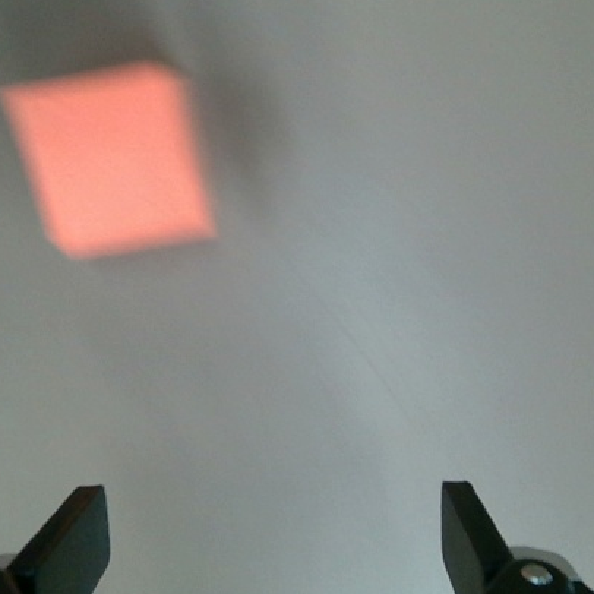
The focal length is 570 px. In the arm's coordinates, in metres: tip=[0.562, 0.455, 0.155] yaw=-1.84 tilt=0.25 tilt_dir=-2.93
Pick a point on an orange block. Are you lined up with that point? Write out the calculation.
Orange block: at (106, 138)
Going straight down, the gripper lands at: (255, 307)
Gap right in the picture ≈ -0.057 m
Gap up in the picture ≈ 0.092 m
Picture right, in the arm's axes = (cos(yaw), sin(yaw)) = (cos(-1.84), sin(-1.84)) = (-0.266, -0.964)
Picture up, in the arm's axes = (-sin(yaw), cos(yaw)) = (0.964, -0.266)
Move = gap right · picture right + gap up · picture up = -0.057 · (-0.266, -0.964) + 0.092 · (0.964, -0.266) = (0.104, 0.030) m
Target = tip + move = (0.562, 0.455) + (0.104, 0.030) = (0.666, 0.485) m
Length of the move = √(0.104² + 0.030²) = 0.108 m
Lined up (within 0.02 m)? 0.108 ≥ 0.02, so no
